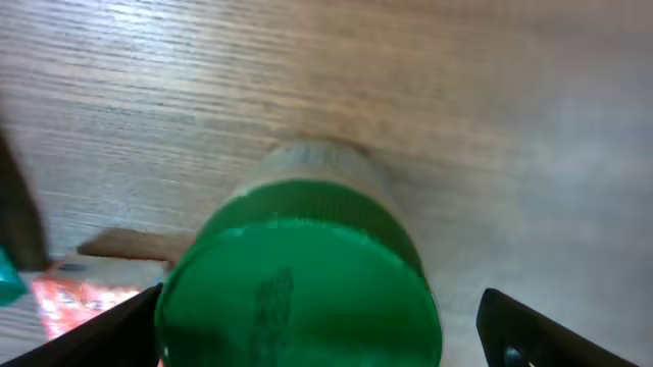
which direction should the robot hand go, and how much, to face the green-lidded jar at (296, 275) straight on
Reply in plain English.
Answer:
The alignment correction needed for the green-lidded jar at (296, 275) in the gripper's frame is 5 mm to the left and 24 mm up.
